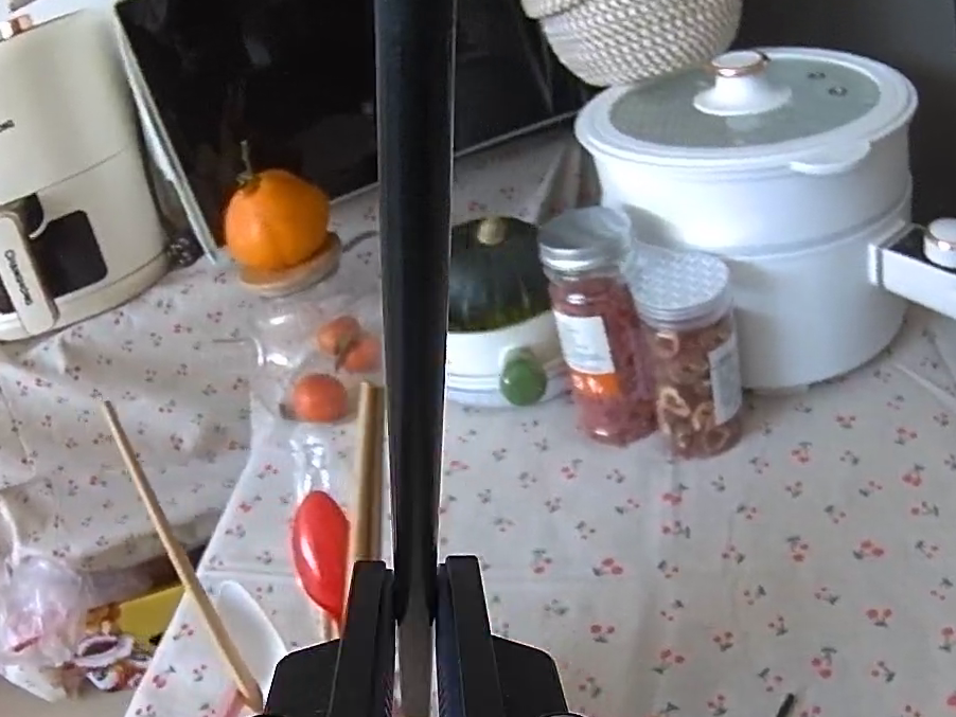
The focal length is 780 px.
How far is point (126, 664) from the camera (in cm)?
82.4
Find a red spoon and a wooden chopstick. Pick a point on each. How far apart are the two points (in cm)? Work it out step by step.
Red spoon: at (318, 523), depth ≈ 28.2 cm
Wooden chopstick: at (242, 676), depth ≈ 30.7 cm
Gap in the image plane ≈ 8.2 cm
Depth gap = 30.7 - 28.2 = 2.5 cm
Total distance = √(gap in the image plane² + depth gap²) = √(8.2² + 2.5²) = 8.6 cm
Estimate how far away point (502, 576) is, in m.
0.449
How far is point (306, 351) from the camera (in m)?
0.618
